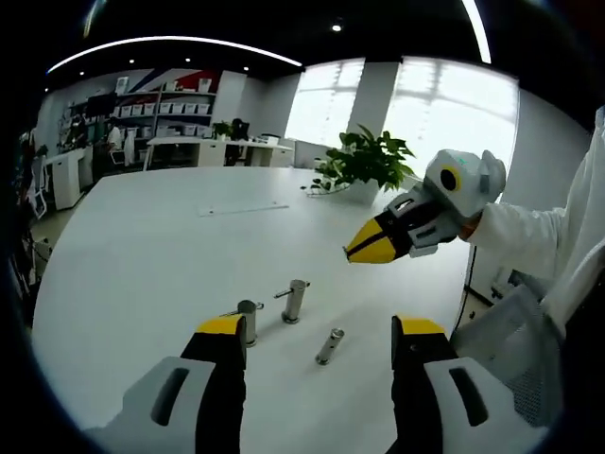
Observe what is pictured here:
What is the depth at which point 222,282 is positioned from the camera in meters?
0.286

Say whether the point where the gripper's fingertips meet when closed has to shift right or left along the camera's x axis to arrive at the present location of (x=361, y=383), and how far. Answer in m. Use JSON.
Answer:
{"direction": "right", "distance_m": 0.052}

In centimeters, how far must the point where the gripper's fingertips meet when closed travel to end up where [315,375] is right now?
13.2

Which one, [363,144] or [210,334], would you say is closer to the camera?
[210,334]

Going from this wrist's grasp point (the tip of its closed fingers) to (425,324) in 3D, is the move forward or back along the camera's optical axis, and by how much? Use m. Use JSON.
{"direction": "back", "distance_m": 0.031}

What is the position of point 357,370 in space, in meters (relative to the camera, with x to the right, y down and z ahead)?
(0.053, 0.175, 0.204)

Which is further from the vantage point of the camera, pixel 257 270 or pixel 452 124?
pixel 452 124

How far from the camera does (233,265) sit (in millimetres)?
330

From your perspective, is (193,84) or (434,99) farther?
(193,84)

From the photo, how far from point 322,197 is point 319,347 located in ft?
2.264

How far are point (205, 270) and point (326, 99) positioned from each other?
3.830 metres

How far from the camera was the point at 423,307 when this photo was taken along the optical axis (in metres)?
0.337

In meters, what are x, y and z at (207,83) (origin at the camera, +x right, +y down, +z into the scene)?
(-2.667, -3.627, 3.379)

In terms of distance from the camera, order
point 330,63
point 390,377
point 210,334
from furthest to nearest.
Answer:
point 330,63 > point 390,377 > point 210,334

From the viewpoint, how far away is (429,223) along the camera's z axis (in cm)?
19.8

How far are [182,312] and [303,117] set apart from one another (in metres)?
4.184

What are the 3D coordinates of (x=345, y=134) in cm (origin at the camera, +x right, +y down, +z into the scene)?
(13.8, -45.0, 85.2)

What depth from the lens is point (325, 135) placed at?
10.829 ft

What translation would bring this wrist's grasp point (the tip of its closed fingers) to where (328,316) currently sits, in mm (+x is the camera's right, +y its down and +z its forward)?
(15, 69, 166)

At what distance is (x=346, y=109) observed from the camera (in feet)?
9.492

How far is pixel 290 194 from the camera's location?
0.772 meters

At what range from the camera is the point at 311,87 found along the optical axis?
3.372 meters

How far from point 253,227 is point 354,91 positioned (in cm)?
333.4

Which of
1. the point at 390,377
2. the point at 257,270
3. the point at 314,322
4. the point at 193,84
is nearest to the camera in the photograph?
the point at 390,377

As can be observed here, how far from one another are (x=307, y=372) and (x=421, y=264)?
0.441 meters

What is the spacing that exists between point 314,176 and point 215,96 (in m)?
4.602

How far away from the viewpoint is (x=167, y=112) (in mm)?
3082
